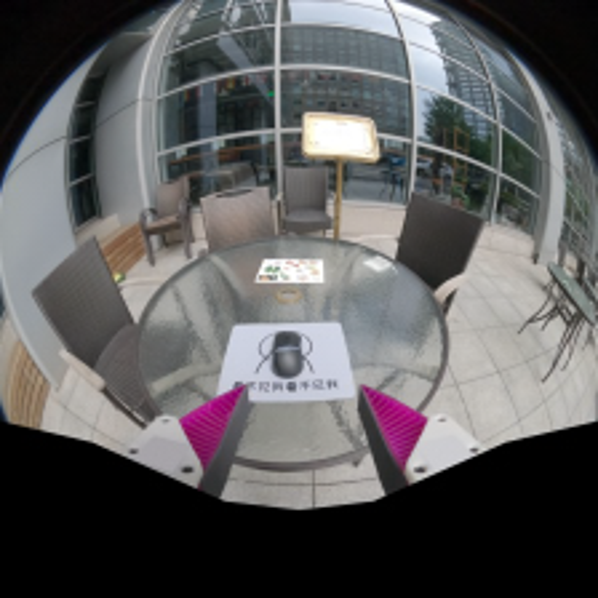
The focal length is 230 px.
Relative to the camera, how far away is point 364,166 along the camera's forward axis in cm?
276.9

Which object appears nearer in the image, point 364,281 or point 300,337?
point 300,337

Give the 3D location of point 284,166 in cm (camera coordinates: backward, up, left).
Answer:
(-264.7, 167.8, 19.4)

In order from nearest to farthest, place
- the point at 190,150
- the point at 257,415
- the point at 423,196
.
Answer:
the point at 257,415 < the point at 423,196 < the point at 190,150

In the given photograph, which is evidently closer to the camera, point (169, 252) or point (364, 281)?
point (364, 281)

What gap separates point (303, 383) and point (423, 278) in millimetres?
1211

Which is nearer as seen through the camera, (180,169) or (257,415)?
(257,415)

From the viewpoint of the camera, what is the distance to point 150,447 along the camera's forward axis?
0.067 meters

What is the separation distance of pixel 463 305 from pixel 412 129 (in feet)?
7.615

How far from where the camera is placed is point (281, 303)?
0.643 metres

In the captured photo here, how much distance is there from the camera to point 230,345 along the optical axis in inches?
20.29

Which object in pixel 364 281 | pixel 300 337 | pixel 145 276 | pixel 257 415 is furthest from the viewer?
pixel 145 276

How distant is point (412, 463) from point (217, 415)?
99mm

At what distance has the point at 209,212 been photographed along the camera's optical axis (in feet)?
4.698

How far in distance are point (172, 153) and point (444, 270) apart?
143.25 inches

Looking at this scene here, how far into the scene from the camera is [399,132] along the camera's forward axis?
2.277 meters

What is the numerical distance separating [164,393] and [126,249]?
3.025m

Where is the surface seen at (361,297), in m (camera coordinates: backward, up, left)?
(-0.654, 0.002, -0.178)

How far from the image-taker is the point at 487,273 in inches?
91.67

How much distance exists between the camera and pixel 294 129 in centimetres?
235.0

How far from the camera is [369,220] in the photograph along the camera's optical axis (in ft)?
9.962

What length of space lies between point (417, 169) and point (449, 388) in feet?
9.493

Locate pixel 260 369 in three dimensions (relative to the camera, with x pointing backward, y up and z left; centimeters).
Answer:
(-46.1, -14.7, 8.1)
